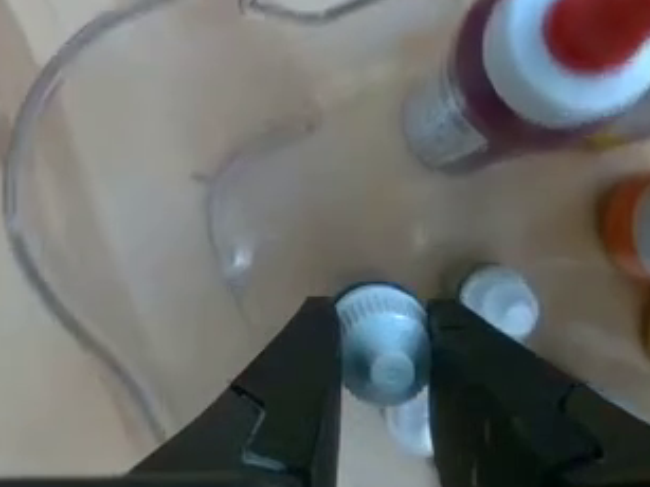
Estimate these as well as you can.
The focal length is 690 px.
- the surface at (540, 339) distance to camera: 0.22m.
- the surface at (540, 339) distance from the surface at (623, 41): 0.13m.
- measured distance the surface at (399, 308) to the surface at (236, 447): 0.05m.
- the surface at (623, 41) camera range: 0.10m.
- the surface at (236, 447) depth estimate: 0.06m.
- distance between the surface at (325, 238) and the surface at (7, 208): 0.10m.
